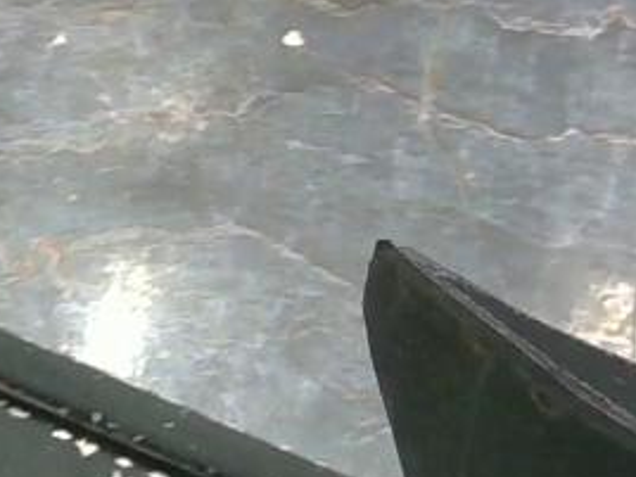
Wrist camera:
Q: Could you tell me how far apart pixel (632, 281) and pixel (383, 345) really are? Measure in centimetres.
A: About 25.1cm
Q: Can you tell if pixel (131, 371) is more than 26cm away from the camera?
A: Yes
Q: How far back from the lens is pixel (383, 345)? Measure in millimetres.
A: About 148mm
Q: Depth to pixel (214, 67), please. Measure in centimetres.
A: About 40.2cm
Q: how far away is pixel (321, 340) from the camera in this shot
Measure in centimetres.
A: About 39.8cm
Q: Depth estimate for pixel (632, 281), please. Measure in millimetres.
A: About 380mm
